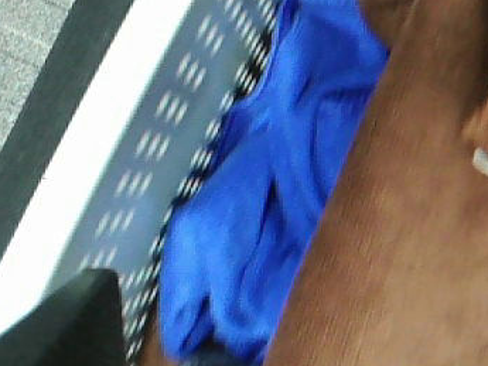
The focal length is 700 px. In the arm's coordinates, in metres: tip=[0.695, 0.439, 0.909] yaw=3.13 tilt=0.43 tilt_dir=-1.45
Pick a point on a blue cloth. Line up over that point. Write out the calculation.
Blue cloth: pixel (273, 180)
Spot straight below the gripper: (320, 262)
Error right in the image: about -0.017 m
Error up in the image: about 0.023 m
Image right, in the arm's axes = (cos(yaw), sin(yaw)) = (cos(3.13), sin(3.13)) = (-1.000, 0.012)
Image up, in the arm's axes = (-sin(yaw), cos(yaw)) = (-0.012, -1.000)
Move = error right * image right + error up * image up = -0.017 * (-1.000, 0.012) + 0.023 * (-0.012, -1.000) = (0.017, -0.023) m
Goal = tip + move = (0.695, 0.439) + (0.017, -0.023) = (0.712, 0.416) m
Distance to move = sqrt(0.017^2 + (-0.023)^2) = 0.029 m
Lined up before the move (within 0.02 m)? 0.029 >= 0.02, so no
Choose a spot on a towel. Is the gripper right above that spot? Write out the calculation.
Towel: pixel (470, 250)
Spot straight below the gripper: (320, 262)
Error right in the image: about 0.043 m
Error up in the image: about 0.003 m
Image right, in the arm's axes = (cos(yaw), sin(yaw)) = (cos(3.13), sin(3.13)) = (-1.000, 0.012)
Image up, in the arm's axes = (-sin(yaw), cos(yaw)) = (-0.012, -1.000)
Move = error right * image right + error up * image up = 0.043 * (-1.000, 0.012) + 0.003 * (-0.012, -1.000) = (-0.043, -0.002) m
Goal = tip + move = (0.695, 0.439) + (-0.043, -0.002) = (0.652, 0.437) m
Distance to move = sqrt((-0.043)^2 + (-0.002)^2) = 0.043 m
Lined up (within 0.02 m)? 0.043 >= 0.02, so no
